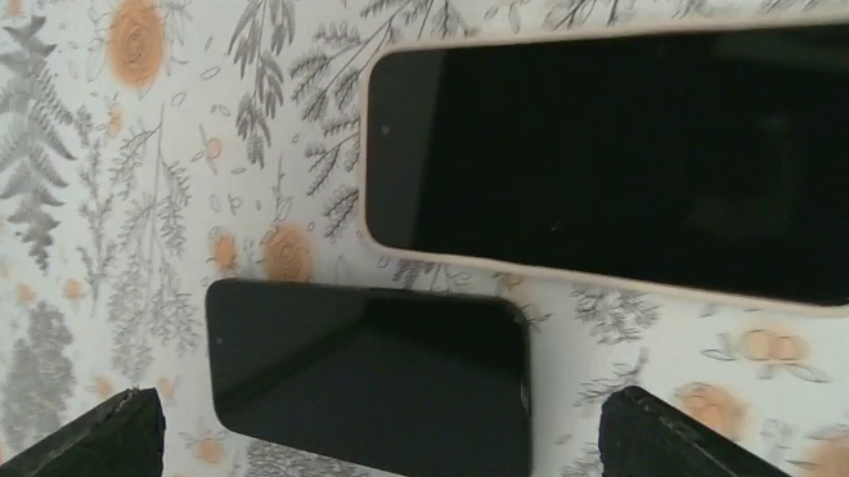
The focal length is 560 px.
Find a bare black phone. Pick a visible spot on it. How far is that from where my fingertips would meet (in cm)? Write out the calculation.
Where the fingertips would meet: pixel (379, 419), depth: about 9.5 cm
Bare black phone: pixel (372, 377), depth: about 21.5 cm
Ahead = object depth - fingertip depth = 21.5 - 9.5 = 12.0 cm
Right of the fingertips: about 0.0 cm
Down from the fingertips: about 2.7 cm
Distance = sqrt(ahead^2 + right^2 + down^2) = sqrt(12.0^2 + 0.0^2 + 2.7^2) = 12.3 cm
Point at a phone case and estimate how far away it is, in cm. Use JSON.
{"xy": [621, 32], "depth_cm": 15.8}
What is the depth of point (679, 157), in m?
0.153
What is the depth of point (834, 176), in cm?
13.5
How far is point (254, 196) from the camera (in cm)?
25.0
